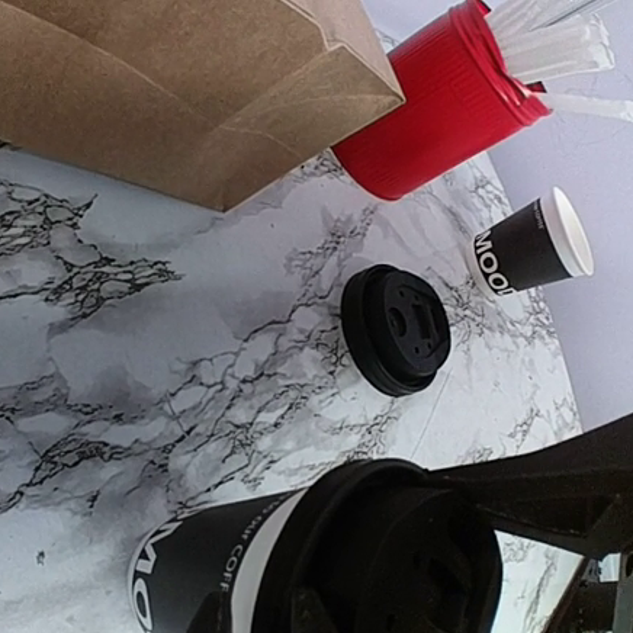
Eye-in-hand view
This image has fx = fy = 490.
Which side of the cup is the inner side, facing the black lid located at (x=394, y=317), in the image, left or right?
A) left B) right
A)
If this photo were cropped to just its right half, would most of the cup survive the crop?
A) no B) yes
B)
